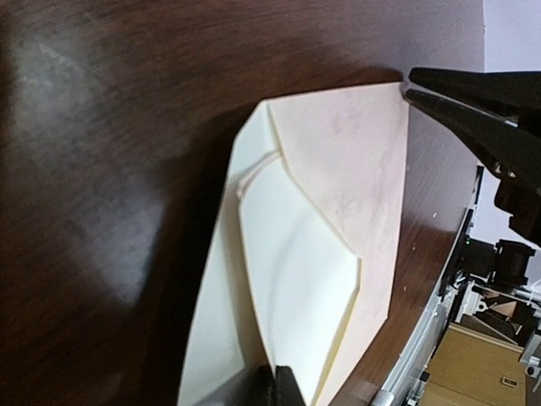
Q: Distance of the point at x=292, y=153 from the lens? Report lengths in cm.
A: 8.9 cm
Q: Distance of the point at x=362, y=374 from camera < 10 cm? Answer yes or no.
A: no
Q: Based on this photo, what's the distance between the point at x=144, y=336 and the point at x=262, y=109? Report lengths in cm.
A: 6.0 cm
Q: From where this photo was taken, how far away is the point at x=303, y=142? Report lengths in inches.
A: 3.6 in
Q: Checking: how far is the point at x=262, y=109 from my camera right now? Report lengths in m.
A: 0.076 m
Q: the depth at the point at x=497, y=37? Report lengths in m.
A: 0.438 m
